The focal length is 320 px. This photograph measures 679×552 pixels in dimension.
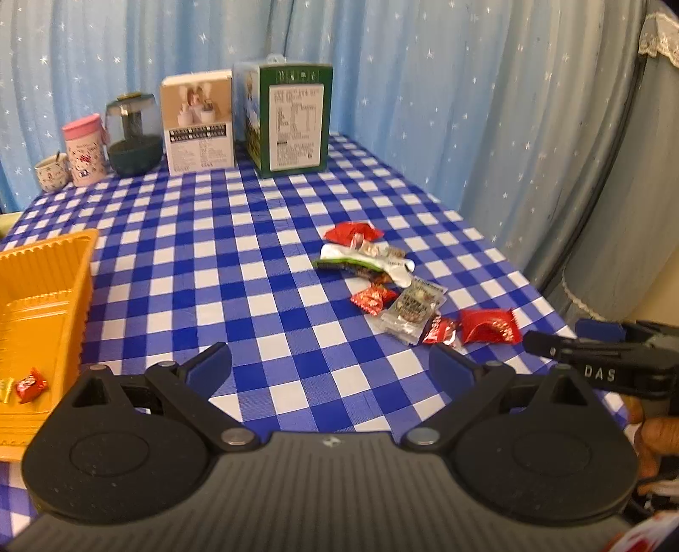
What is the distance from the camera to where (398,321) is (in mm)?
296

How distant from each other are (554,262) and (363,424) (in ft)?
4.205

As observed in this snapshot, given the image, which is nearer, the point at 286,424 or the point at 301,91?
the point at 286,424

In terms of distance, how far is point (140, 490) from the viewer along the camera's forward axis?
38mm

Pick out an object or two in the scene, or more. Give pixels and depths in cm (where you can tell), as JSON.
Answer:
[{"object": "blue checked tablecloth", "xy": [238, 254], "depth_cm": 37.7}, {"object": "small cup", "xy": [51, 169]}, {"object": "orange tray", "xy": [63, 289], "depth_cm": 29.0}, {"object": "clear packet", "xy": [413, 309]}, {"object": "white box", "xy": [199, 123], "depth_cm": 49.7}, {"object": "green-and-white wrapper", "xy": [363, 260], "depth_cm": 34.9}]

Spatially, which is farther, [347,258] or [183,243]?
[183,243]

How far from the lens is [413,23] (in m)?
0.626

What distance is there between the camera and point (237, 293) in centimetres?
32.9

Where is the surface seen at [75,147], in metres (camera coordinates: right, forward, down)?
(-0.518, 0.450, -0.245)

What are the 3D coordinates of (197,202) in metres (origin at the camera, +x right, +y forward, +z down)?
(-0.207, 0.457, -0.103)

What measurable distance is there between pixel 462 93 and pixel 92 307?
3.298 ft

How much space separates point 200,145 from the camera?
524 millimetres

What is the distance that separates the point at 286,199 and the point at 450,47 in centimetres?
66.9

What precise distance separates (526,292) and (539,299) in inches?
0.82

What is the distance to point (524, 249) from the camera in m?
1.070

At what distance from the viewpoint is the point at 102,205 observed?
44.3cm

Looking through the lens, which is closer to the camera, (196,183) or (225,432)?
(225,432)

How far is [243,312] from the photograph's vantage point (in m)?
0.311
